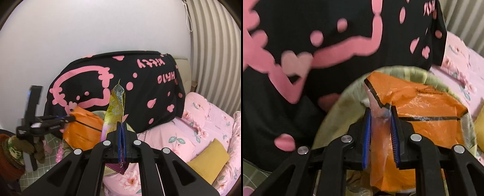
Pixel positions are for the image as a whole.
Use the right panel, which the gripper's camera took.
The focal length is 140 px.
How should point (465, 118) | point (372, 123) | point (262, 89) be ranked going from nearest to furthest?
point (372, 123) < point (465, 118) < point (262, 89)

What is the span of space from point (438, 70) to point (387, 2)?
70.3cm

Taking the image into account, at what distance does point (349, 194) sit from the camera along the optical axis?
0.13 metres

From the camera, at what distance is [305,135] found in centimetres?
23.1

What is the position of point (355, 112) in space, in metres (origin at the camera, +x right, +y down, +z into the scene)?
(-0.010, 0.017, 0.170)

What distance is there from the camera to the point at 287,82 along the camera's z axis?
20.2cm

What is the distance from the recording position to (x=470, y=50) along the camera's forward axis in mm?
1104

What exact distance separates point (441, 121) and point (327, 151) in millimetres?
128

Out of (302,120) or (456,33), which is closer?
(302,120)

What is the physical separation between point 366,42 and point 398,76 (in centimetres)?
9.4

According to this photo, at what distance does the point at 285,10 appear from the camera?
15.1 centimetres

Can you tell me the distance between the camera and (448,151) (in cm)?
6.8

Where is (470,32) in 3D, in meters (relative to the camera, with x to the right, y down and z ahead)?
(1.346, -0.790, 1.265)

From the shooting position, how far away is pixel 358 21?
0.21 metres

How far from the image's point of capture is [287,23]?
0.16 meters

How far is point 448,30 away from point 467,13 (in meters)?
0.38

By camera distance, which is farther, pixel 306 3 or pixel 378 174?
pixel 306 3

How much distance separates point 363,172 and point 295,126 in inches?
5.92

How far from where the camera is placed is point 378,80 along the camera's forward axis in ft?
0.47

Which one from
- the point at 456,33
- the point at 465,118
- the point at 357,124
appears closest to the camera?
the point at 357,124

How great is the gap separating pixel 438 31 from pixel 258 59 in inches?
35.20

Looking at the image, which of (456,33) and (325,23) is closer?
(325,23)

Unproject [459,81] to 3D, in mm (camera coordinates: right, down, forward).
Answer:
(631, -91, 782)
